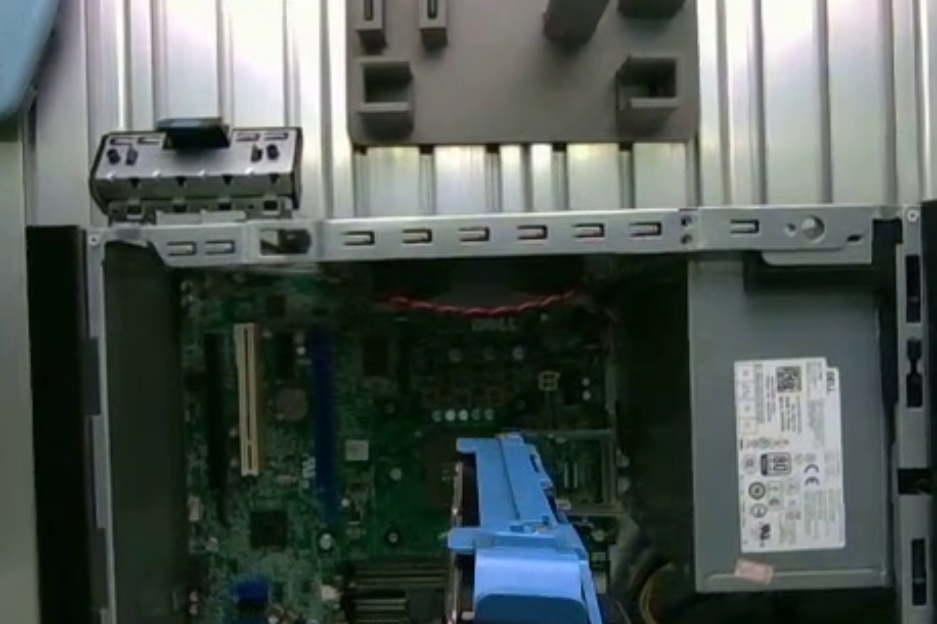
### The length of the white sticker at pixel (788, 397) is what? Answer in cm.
Approx. 7.7 cm

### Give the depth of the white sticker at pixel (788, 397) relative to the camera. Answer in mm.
Approx. 325 mm

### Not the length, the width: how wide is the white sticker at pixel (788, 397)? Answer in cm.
Approx. 4.1 cm

